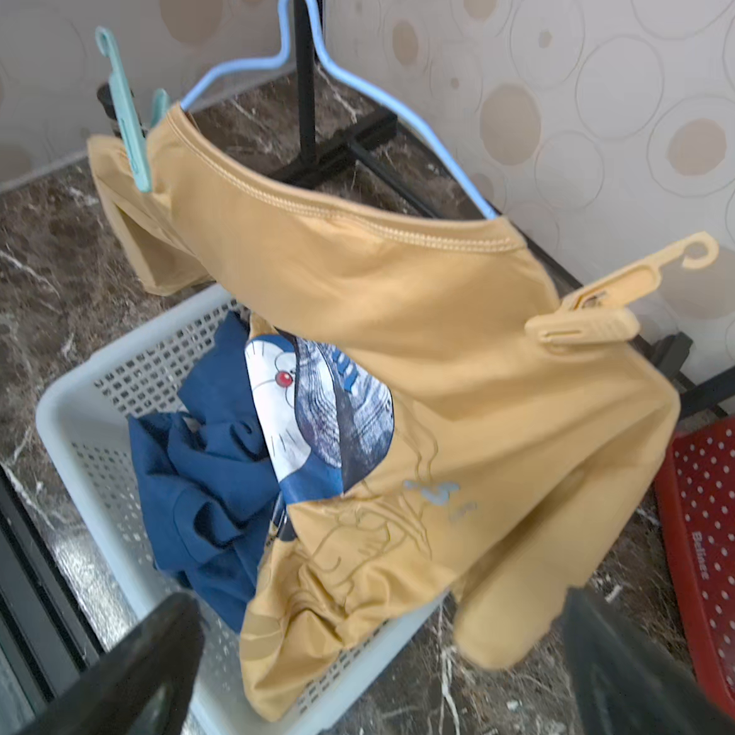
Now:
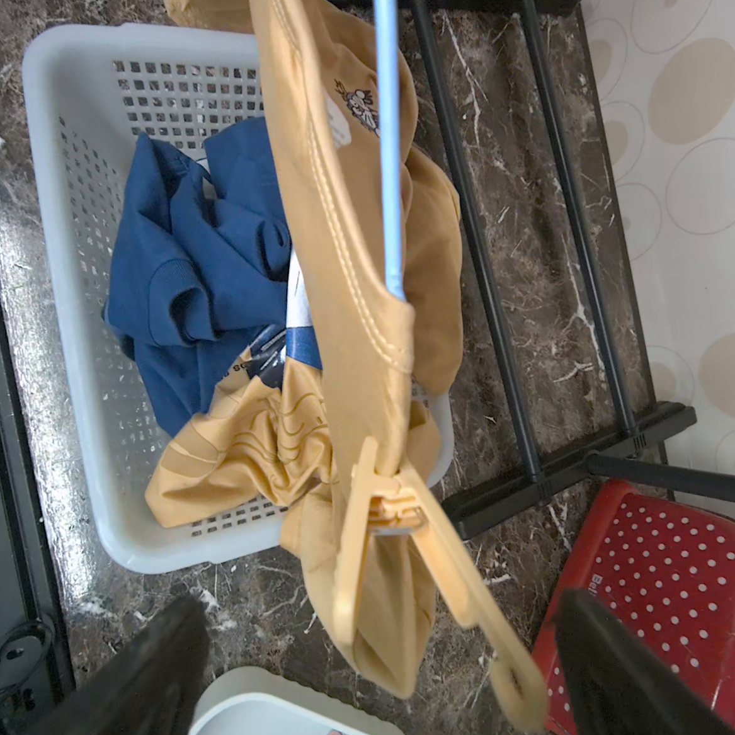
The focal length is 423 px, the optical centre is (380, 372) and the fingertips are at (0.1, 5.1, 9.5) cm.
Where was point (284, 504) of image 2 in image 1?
[363, 637]
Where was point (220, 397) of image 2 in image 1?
[260, 573]
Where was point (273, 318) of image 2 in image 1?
[274, 488]
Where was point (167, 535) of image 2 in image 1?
[279, 726]
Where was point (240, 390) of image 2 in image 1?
[270, 557]
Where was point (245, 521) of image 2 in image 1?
[340, 673]
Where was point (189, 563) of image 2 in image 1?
out of view
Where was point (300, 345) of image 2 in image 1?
[298, 489]
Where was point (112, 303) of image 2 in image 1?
[156, 552]
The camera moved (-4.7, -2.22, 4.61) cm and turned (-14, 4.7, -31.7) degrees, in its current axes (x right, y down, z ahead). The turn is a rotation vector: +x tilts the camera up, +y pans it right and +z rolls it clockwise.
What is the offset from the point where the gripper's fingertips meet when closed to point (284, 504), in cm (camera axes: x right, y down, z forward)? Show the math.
Match in image 1: (363, 637)
Lens distortion: small, but non-square pixels can throw off triangulation
Depth by eye ≈ 32.4 cm
Right of the camera ≈ -7.4 cm
Down from the camera ≈ 9.5 cm
From the fingertips = (right, down, depth) - fingertips = (-7.4, 9.5, 32.4) - (0.1, 5.1, 9.5) = (-7.5, 4.4, 22.9) cm
If I closed now, would that point be between the fingertips? no
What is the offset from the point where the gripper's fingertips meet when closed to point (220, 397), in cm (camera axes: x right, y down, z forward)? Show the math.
Match in image 1: (260, 573)
Lens distortion: small, but non-square pixels can throw off triangulation
Depth by eye ≈ 26.7 cm
Right of the camera = (x - centre x) * depth / focal length = (220 - 380) * 26.7 / 423 = -10.1 cm
Down from the camera = (y - centre y) * depth / focal length = (397 - 372) * 26.7 / 423 = 1.6 cm
From the fingertips = (right, down, depth) - fingertips = (-10.1, 1.6, 26.7) - (0.1, 5.1, 9.5) = (-10.2, -3.5, 17.2) cm
If I closed now, would that point be between the fingertips? no
